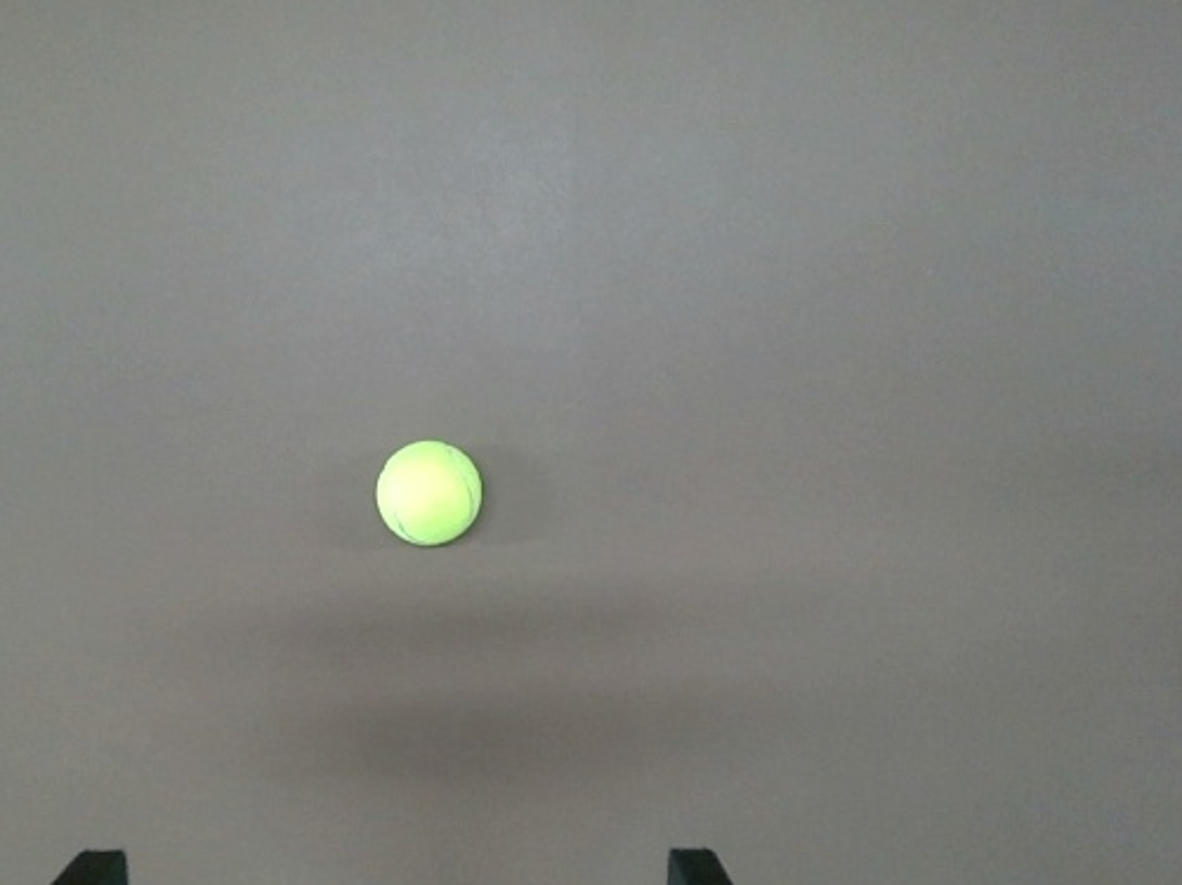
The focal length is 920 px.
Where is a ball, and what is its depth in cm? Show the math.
Position in the image: (428, 492)
Opposite edges: (376, 493), (484, 493)
Apparent size = 484 − 376 = 108 px
Real size ≈ 6.9 cm
Depth = focal length × real size ÷ apparent size = 920 × 6.9 ÷ 108 = 58.8 cm
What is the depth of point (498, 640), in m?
0.63
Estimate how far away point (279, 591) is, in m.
0.63
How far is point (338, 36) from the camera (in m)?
0.57
